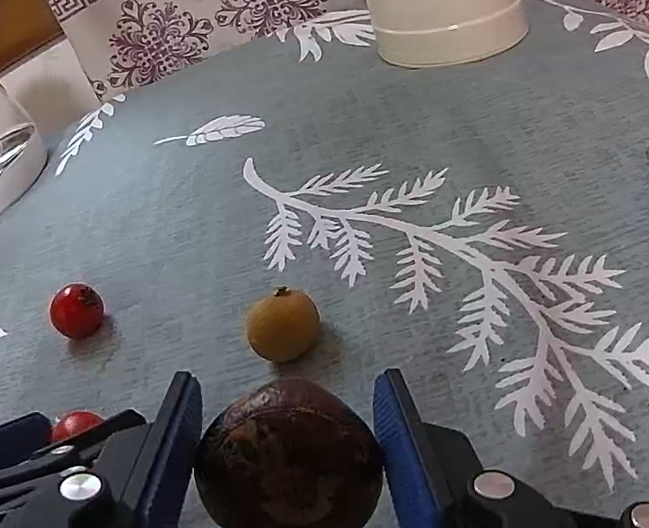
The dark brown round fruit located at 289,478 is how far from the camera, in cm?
10.1cm.
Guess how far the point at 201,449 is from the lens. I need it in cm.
10.5cm.
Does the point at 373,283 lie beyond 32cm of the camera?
Nope.
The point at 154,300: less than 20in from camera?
Yep.
